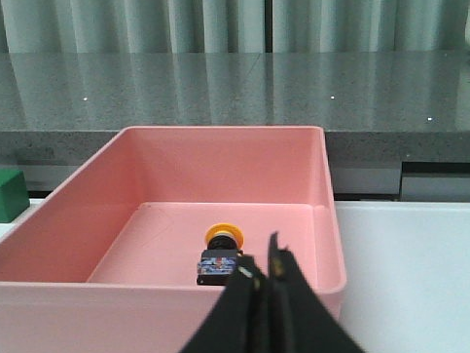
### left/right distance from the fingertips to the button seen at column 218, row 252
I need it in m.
Just about 0.040 meters to the left.

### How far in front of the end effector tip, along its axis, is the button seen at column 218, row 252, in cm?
28.6 centimeters along the approach axis.

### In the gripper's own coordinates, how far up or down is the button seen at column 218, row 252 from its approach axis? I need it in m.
Go 0.164 meters down.

